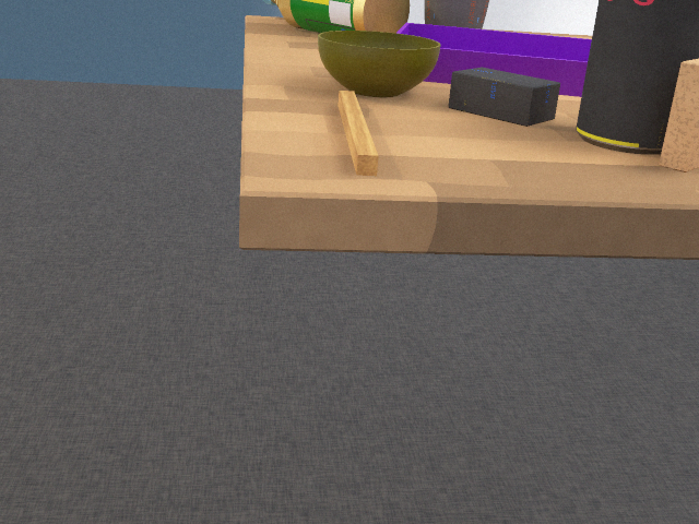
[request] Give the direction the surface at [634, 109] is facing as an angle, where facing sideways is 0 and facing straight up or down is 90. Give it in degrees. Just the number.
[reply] 0
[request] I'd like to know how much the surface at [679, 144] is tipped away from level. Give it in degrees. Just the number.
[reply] 90
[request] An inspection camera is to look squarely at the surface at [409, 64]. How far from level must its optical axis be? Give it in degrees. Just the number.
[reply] 13
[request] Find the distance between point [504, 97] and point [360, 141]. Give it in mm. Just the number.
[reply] 159
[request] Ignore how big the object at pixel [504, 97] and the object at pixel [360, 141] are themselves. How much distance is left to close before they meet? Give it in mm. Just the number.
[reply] 70
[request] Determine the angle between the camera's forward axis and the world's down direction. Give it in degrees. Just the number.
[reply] 67
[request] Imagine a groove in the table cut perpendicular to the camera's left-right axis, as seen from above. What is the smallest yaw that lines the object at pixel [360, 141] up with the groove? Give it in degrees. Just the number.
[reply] 6
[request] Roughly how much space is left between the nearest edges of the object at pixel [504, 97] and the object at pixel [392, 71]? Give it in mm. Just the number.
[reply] 21
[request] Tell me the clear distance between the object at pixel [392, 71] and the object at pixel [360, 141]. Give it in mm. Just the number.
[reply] 20
